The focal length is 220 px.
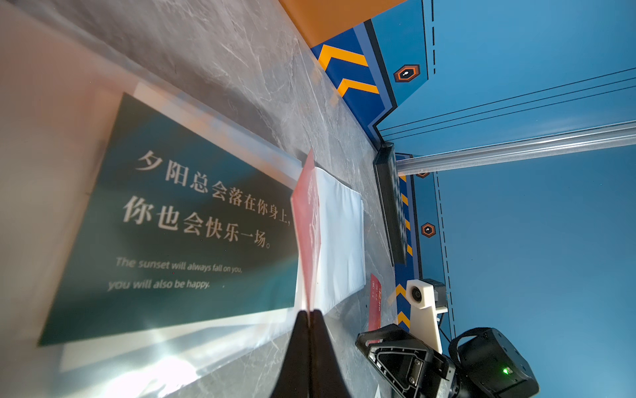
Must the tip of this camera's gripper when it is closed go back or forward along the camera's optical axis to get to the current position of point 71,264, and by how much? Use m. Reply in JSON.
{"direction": "back", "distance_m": 0.018}

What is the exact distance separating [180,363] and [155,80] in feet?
0.446

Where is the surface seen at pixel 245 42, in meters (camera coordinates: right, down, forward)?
(-0.057, -0.126, 0.196)

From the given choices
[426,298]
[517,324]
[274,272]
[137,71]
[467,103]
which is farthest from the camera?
[517,324]

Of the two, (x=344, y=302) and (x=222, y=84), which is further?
(x=344, y=302)

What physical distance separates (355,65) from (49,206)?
41.5cm

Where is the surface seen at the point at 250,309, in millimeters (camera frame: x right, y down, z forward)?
(-39, 70, 146)

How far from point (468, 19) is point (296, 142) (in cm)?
29.9

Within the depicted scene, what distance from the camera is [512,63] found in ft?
1.271

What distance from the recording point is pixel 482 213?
2.290 feet

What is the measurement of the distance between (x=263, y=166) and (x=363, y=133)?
1.307 ft

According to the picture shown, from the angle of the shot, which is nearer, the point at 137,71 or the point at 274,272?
the point at 137,71

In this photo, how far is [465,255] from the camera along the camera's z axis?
0.698m

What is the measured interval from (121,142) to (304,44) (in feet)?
0.978

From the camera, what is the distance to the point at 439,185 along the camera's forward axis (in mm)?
775

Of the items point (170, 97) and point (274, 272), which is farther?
point (274, 272)

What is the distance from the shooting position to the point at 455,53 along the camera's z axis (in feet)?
1.204

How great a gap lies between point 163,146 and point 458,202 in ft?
2.761

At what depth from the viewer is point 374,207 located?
0.549 metres

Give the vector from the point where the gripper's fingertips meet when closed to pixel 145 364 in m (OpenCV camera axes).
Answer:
(-0.073, 0.019, 0.002)

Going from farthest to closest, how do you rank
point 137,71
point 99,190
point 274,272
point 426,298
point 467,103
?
point 467,103, point 426,298, point 274,272, point 137,71, point 99,190

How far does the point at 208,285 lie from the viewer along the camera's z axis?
0.120 m

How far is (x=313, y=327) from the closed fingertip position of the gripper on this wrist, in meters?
0.013

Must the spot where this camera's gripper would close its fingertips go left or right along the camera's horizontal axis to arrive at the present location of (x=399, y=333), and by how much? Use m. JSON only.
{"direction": "right", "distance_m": 0.127}

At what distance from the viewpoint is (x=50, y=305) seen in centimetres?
7.3

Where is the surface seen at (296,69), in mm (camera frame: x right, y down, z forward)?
(-18, -143, 271)

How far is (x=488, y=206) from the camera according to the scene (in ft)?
2.274
